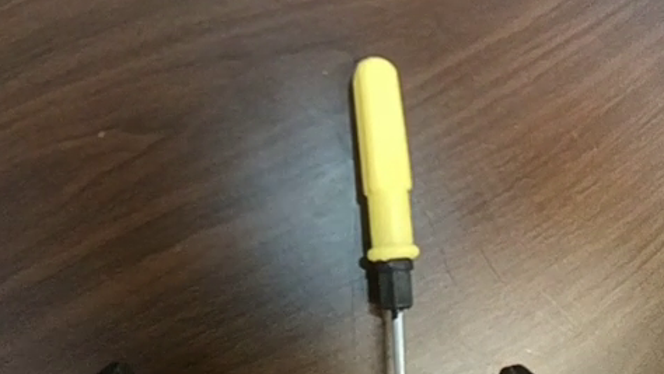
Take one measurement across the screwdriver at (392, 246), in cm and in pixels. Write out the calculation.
Actual size ≈ 1.6 cm
Opposite edges: (371, 249), (414, 244)
Size in pixels = √((414 - 371)² + (249 - 244)²) = 43 px
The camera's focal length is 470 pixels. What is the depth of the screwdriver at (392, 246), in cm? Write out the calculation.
Depth = focal length × actual size / size in pixels = 470 × 1.6 / 43 = 17.5 cm
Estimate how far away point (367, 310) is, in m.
0.17
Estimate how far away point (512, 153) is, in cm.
19.7
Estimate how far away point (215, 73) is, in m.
0.20
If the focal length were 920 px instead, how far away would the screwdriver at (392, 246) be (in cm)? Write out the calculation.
Depth = focal length × actual size / size in pixels = 920 × 1.6 / 43 = 34.2 cm
